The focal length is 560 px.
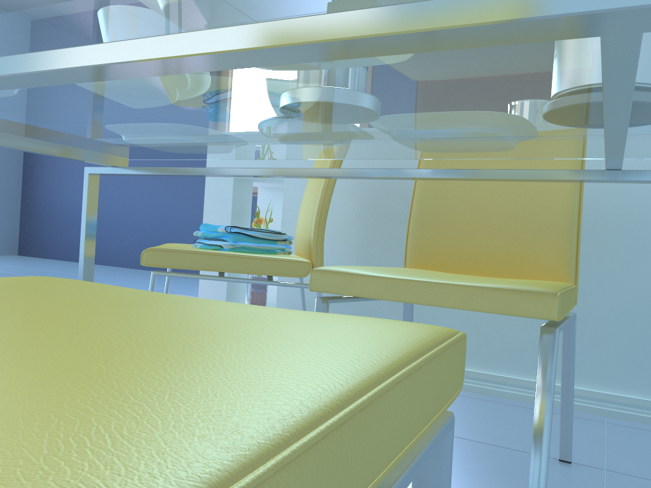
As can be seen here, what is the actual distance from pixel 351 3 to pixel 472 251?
913mm

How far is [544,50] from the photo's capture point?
0.41 m

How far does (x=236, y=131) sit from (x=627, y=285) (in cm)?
117

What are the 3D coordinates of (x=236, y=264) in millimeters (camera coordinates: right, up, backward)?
(-204, -47, -1288)

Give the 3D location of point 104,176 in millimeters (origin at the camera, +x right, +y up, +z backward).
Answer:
(-2130, 647, -5437)

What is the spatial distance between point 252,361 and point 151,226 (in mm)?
5167

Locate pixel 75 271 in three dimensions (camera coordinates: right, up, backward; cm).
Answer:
(-204, -23, -462)

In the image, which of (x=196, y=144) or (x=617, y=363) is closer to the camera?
(x=196, y=144)

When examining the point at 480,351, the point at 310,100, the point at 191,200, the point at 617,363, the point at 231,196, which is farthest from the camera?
the point at 191,200

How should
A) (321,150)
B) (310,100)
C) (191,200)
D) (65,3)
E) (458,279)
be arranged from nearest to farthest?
(65,3)
(310,100)
(458,279)
(321,150)
(191,200)

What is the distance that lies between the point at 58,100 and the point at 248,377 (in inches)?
24.2

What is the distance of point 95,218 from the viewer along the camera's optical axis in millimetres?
1304

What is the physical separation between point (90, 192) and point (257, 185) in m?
1.08

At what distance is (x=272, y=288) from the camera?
7.88 ft

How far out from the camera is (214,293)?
2.10 metres

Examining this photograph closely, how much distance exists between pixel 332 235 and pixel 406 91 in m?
1.34

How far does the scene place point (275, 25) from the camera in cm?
32

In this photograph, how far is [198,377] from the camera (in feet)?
0.69

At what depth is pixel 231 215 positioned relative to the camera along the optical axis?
2.07m

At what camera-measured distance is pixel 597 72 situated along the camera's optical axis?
451mm

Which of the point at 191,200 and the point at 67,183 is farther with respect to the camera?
the point at 67,183

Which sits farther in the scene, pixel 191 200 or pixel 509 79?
pixel 191 200

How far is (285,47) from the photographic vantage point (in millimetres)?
318
